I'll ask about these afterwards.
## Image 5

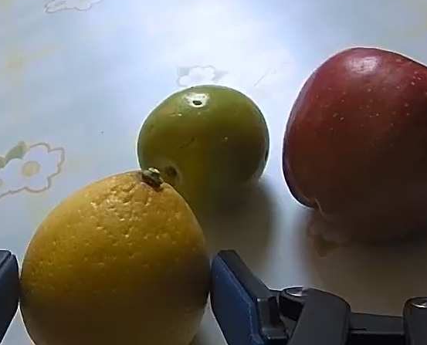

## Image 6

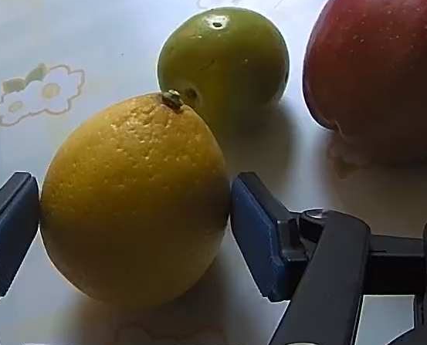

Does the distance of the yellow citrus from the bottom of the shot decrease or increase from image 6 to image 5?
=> Decrease.
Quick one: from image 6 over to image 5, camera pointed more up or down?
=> Up.
